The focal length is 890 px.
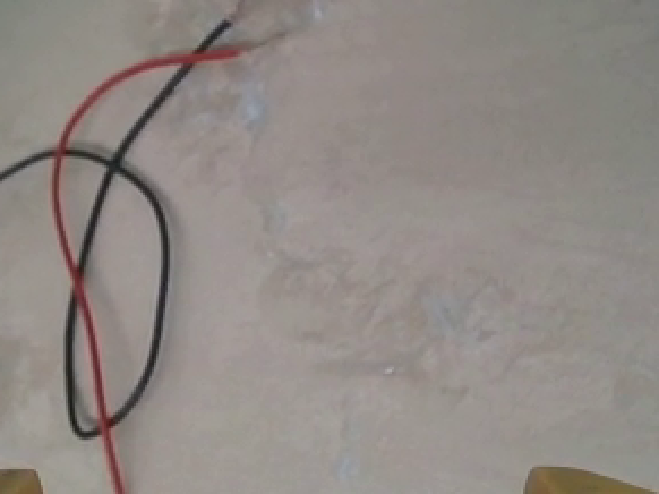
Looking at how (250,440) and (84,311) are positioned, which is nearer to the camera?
(250,440)

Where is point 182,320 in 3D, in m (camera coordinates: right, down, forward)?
(-0.054, 0.027, 0.327)

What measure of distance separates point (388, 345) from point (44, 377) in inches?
5.78

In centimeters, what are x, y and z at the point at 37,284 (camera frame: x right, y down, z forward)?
(-12.0, 1.5, 36.1)

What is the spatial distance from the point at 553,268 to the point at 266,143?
112 mm

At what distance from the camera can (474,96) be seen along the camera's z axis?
0.956ft

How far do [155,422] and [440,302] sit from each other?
0.116m

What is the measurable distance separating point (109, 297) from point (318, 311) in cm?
9.0

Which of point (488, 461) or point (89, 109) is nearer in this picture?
point (488, 461)

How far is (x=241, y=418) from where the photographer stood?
1.018 feet

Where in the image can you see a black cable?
(164, 286)

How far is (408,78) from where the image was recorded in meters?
0.303

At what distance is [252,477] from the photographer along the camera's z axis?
0.305 metres

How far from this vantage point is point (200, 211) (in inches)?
13.04

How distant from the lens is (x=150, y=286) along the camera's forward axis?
336mm

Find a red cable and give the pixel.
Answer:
(60,220)

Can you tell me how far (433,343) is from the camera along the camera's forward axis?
28.5cm

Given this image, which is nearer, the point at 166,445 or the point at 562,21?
the point at 562,21

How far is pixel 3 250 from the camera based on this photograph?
372mm
